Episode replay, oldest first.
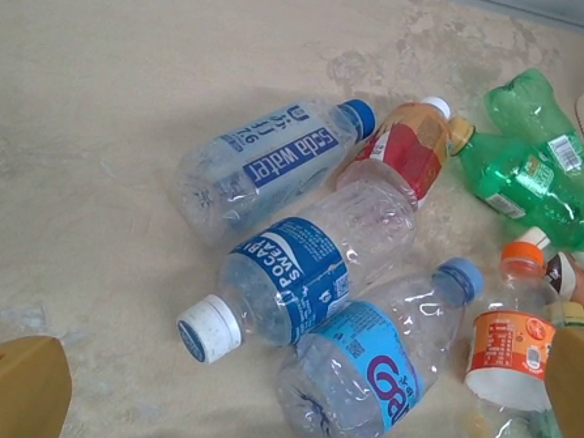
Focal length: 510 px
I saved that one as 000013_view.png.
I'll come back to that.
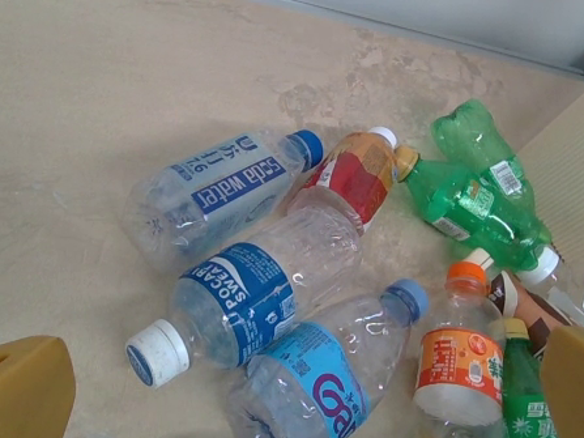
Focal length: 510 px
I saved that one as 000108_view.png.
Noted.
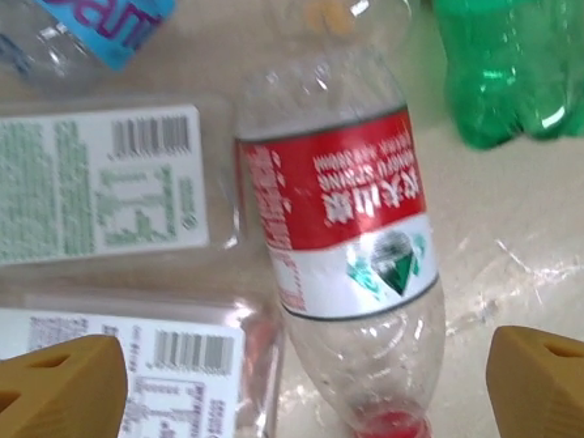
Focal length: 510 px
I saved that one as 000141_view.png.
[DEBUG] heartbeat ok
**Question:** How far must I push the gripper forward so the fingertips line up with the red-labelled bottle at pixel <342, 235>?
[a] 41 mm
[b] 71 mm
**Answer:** [b]

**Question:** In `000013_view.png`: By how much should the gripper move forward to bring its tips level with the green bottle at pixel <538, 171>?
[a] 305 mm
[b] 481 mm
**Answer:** [a]

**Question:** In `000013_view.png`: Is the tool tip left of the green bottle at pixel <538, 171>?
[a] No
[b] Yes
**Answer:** [b]

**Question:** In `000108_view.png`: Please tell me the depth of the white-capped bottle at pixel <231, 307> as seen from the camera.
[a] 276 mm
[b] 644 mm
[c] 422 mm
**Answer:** [a]

